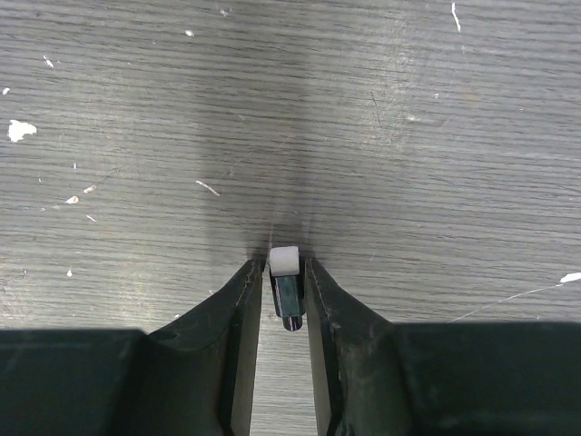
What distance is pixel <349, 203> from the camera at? 5.3 inches
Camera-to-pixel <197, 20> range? 4.0 inches
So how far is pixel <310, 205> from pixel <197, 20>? 2.8 inches
